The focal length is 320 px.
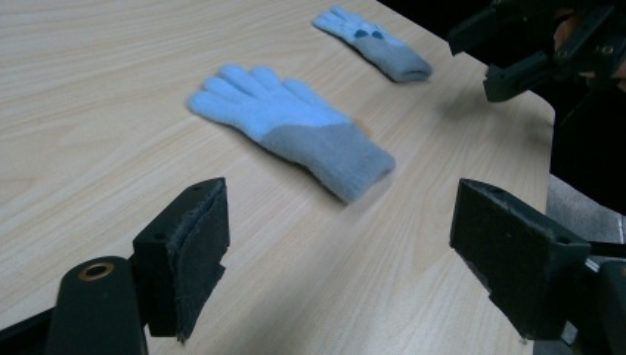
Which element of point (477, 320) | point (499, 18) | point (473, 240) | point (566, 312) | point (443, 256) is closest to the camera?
point (566, 312)

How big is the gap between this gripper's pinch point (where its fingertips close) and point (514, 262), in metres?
0.06

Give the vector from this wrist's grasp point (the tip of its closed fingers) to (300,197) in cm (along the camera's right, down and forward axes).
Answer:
(-1.7, 0.4, 6.9)

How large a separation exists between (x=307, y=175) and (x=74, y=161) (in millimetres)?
120

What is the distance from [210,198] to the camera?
0.08 m

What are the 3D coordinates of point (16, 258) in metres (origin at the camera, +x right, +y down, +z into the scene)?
(-0.114, 0.031, 0.122)

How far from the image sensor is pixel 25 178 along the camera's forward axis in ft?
0.47

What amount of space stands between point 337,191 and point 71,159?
0.13m

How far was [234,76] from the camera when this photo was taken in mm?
224

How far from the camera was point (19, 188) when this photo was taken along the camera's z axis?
13.9cm

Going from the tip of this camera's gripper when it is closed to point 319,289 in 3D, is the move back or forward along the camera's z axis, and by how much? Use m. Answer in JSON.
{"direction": "forward", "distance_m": 0.037}

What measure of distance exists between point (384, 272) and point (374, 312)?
2.3 centimetres

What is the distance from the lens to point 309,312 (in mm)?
142

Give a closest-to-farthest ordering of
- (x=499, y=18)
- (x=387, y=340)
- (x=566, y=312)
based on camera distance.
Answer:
1. (x=566, y=312)
2. (x=387, y=340)
3. (x=499, y=18)

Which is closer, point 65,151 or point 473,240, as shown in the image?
point 473,240

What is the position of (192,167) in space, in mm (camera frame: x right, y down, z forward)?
(-65, -5, 173)

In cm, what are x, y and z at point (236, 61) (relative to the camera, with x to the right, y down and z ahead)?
(-6.0, -9.1, 25.0)

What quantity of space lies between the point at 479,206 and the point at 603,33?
209 millimetres

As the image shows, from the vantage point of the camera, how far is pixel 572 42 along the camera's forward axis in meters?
0.21

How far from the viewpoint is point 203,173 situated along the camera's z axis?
6.80 inches

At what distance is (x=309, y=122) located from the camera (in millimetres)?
209

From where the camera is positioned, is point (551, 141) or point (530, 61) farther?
point (551, 141)

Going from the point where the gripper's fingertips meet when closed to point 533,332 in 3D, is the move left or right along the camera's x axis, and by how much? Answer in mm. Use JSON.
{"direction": "right", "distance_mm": 39}

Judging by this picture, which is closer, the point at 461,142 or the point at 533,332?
the point at 533,332

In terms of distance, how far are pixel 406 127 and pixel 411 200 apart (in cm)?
7.9

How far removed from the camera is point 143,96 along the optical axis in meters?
0.20

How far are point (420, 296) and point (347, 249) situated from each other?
44 millimetres
